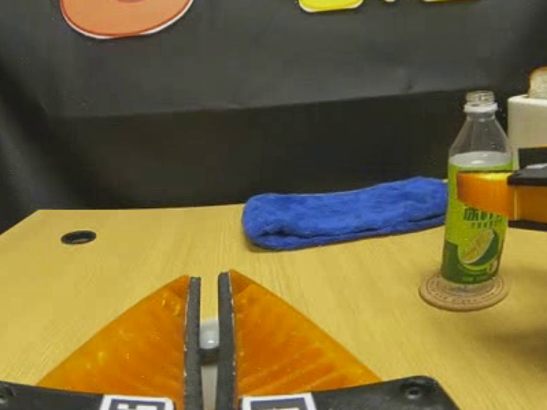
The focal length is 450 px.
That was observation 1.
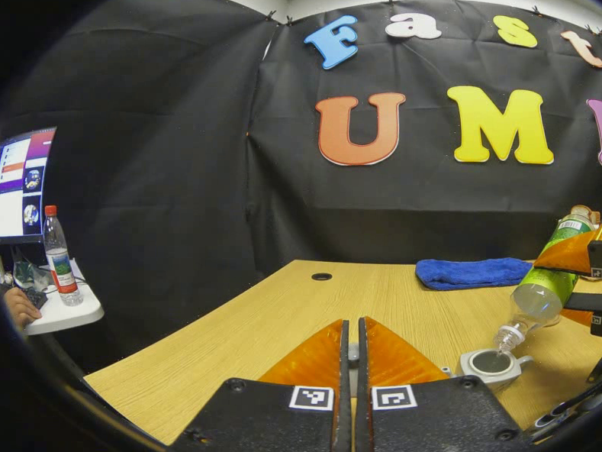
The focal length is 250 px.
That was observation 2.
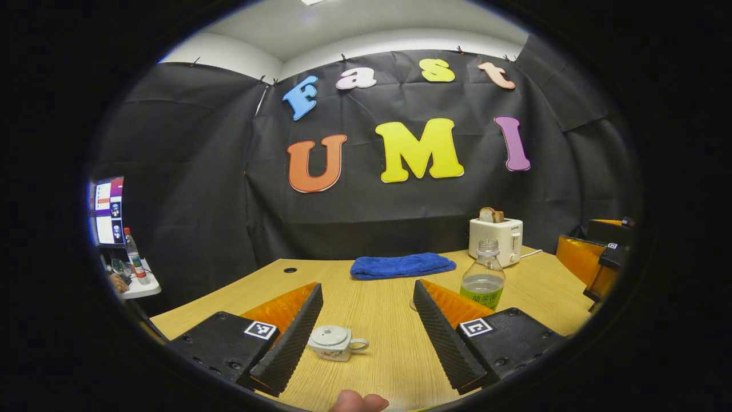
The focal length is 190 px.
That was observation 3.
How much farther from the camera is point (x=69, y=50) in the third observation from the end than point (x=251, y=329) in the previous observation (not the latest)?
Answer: 338 mm
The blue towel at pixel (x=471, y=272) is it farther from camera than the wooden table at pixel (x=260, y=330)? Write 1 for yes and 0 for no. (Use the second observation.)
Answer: 1
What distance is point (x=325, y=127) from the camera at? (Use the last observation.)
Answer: ~845 mm
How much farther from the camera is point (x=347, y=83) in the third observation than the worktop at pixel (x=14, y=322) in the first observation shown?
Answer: 440 mm
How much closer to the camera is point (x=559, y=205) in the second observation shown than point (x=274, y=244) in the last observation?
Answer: 443 mm
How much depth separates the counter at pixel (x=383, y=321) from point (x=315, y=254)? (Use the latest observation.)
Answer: ~509 mm
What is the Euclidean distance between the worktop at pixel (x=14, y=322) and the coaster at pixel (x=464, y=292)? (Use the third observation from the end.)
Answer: ~434 mm
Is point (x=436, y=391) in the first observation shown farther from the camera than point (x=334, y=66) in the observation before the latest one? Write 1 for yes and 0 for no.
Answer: 0
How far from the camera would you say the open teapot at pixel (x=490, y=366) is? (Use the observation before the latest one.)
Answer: ~137 mm
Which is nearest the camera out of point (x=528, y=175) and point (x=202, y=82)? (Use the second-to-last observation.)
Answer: point (x=528, y=175)
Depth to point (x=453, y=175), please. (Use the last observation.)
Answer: ~673 mm
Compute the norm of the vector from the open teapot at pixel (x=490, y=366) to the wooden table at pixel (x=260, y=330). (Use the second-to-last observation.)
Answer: ~333 mm
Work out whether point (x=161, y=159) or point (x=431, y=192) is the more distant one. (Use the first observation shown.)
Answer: point (x=161, y=159)
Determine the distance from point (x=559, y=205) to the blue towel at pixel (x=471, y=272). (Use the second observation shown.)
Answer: ~420 mm
